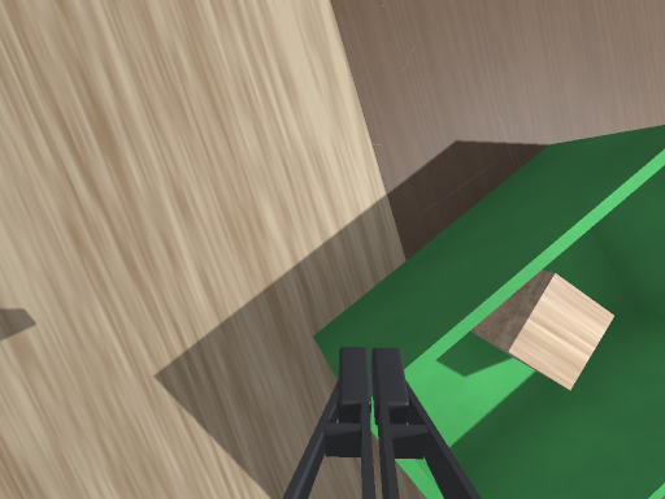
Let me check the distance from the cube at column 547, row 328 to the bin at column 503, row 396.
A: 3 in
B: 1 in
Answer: A
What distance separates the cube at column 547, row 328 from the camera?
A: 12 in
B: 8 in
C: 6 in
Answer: B
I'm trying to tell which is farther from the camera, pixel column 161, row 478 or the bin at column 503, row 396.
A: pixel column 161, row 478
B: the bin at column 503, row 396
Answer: B
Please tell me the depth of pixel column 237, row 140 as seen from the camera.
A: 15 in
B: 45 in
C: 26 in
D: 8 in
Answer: D
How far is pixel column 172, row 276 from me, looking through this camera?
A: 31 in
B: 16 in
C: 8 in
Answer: C
